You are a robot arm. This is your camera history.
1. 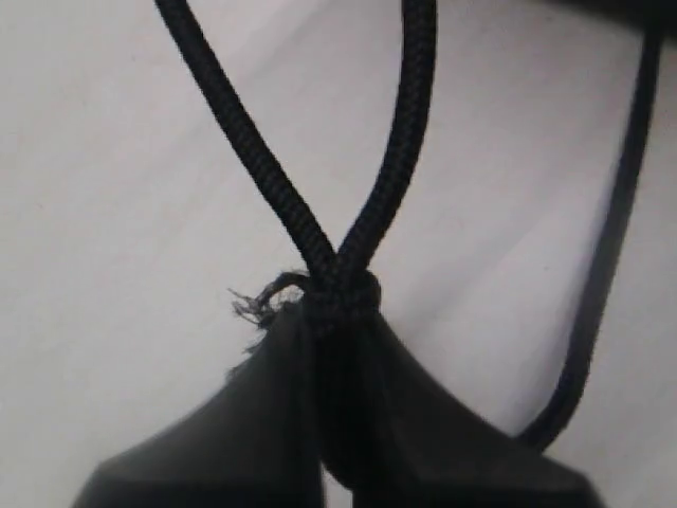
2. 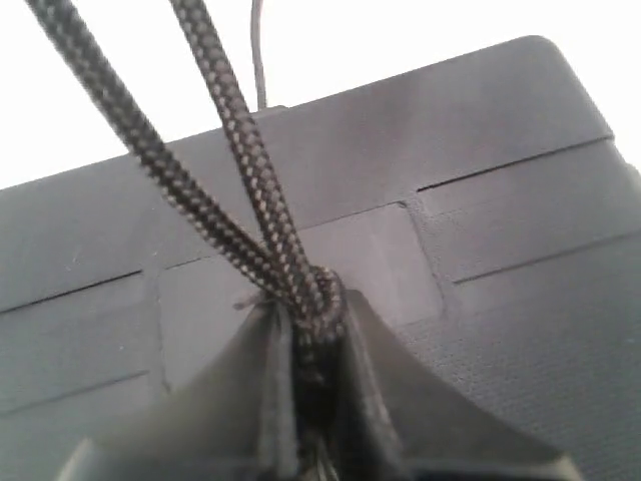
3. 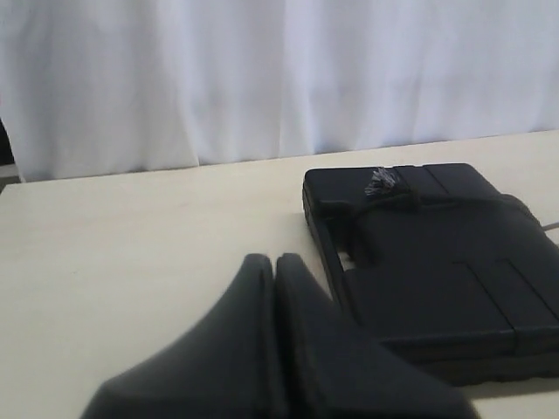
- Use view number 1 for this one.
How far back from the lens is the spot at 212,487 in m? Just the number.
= 0.05
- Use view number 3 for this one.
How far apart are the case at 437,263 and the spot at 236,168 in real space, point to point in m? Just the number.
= 0.38
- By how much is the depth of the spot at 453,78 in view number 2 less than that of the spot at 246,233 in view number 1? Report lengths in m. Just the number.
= 0.07
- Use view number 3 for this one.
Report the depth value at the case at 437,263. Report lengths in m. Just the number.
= 0.38
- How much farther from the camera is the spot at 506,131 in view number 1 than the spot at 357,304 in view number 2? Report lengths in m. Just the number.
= 0.12
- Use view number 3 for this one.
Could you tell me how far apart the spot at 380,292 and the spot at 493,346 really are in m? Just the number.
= 0.09
